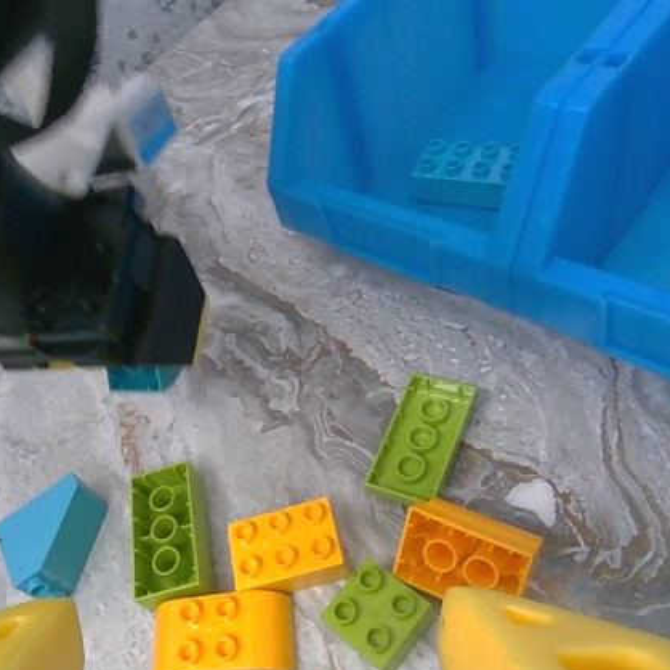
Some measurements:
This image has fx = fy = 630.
Operator: Tell me how far into the scene the rounded orange brick seen at x=221, y=633 sits, measured from the camera. Give it in metres. No need to be exact.
Robot: It's 0.26m away.
Operator: Determine the physical width of the small green brick seen at x=379, y=613. Give it in metres. No need to be exact.
Robot: Probably around 0.03m.
Operator: narrower than 0.03m, the blue wedge? Return a boolean.
Robot: False
Operator: how far away is the blue wedge from the camera in this shot
Give it in metres. No need to be exact.
Robot: Around 0.30m.
Operator: closest to cam between the binned teal brick seen at x=467, y=169 and the small green brick seen at x=379, y=613?
Robot: The small green brick, I think.
Operator: What's the distance to the long green brick seen at x=167, y=531 from the camera position, in metres? No need to be exact.
Robot: Estimated at 0.30m.
